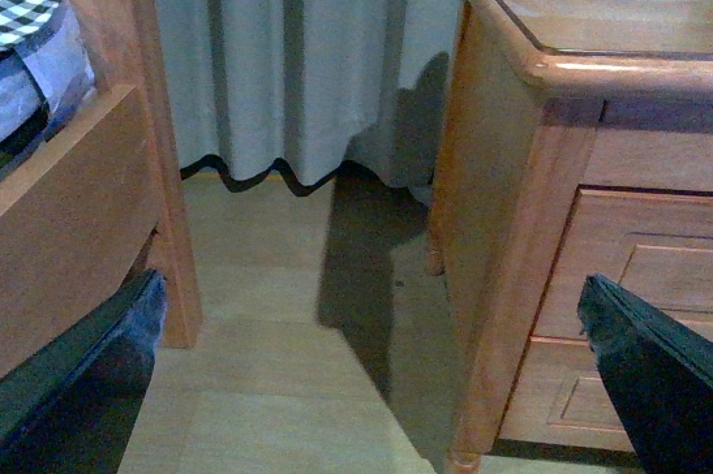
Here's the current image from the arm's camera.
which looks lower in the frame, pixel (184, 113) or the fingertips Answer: the fingertips
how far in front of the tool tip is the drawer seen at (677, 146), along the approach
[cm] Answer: 22.2
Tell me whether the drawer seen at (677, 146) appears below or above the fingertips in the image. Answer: above
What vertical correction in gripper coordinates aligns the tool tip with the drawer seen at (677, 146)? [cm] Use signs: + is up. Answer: -7.6
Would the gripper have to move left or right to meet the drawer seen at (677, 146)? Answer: right
